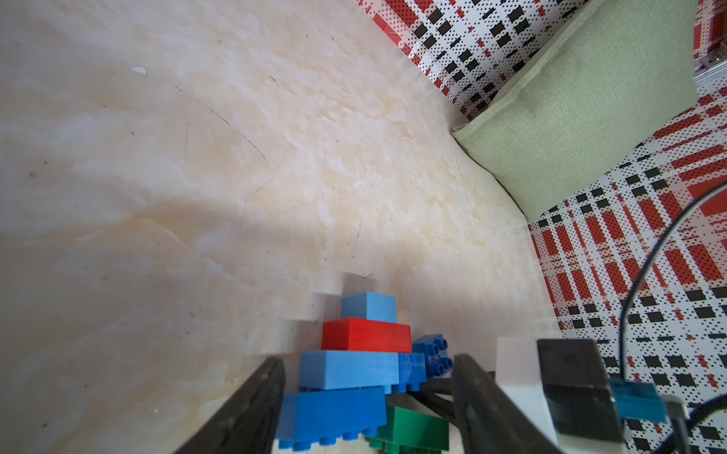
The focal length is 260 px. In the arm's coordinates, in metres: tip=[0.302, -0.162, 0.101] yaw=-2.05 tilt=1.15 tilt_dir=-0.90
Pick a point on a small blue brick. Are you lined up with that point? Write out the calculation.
Small blue brick: pixel (372, 306)
Spot straight below the gripper: (265, 373)
Gap right in the image ≈ 0.060 m
Gap up in the image ≈ 0.040 m
Image right, in the arm's axes = (cos(yaw), sin(yaw)) = (cos(-2.05), sin(-2.05)) = (-0.461, -0.887)
Image up, in the arm's axes = (-sin(yaw), cos(yaw)) = (0.887, -0.461)
Move = gap right × image right + gap up × image up = 0.060 × (-0.461, -0.887) + 0.040 × (0.887, -0.461) = (0.008, -0.072) m
New position = tip + move = (0.302, -0.162) + (0.008, -0.072) = (0.310, -0.234) m
Distance to move = √(0.008² + (-0.072)²) = 0.072 m
Lined up (within 0.02 m)? 0.072 ≥ 0.02, so no
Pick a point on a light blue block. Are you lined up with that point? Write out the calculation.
Light blue block: pixel (331, 369)
Spot straight below the gripper: (265, 373)
Gap right in the image ≈ 0.027 m
Gap up in the image ≈ 0.000 m
Image right, in the arm's axes = (cos(yaw), sin(yaw)) = (cos(-2.05), sin(-2.05)) = (-0.461, -0.887)
Image up, in the arm's axes = (-sin(yaw), cos(yaw)) = (0.887, -0.461)
Move = gap right × image right + gap up × image up = 0.027 × (-0.461, -0.887) + 0.000 × (0.887, -0.461) = (-0.012, -0.024) m
New position = tip + move = (0.302, -0.162) + (-0.012, -0.024) = (0.290, -0.186) m
Distance to move = √((-0.012)² + (-0.024)²) = 0.027 m
Lined up (within 0.02 m)? 0.027 ≥ 0.02, so no
